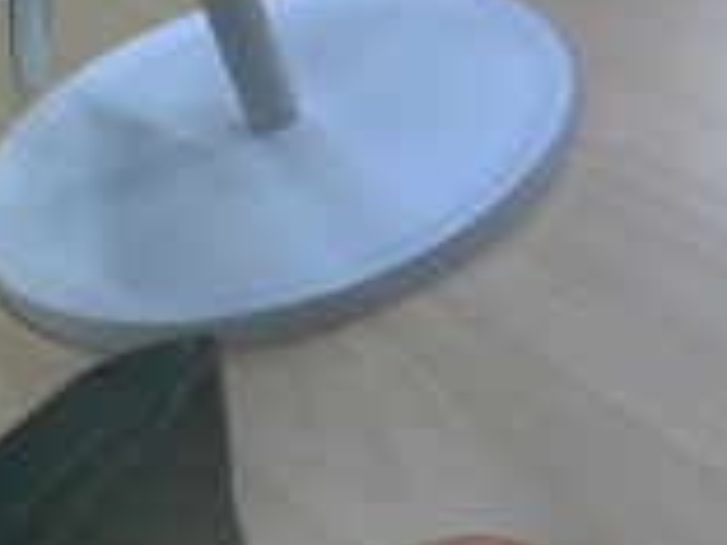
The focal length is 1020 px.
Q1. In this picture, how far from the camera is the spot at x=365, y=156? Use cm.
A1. 33.6

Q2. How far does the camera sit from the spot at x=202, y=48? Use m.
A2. 0.417

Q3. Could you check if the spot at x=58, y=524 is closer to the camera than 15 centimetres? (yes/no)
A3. Yes

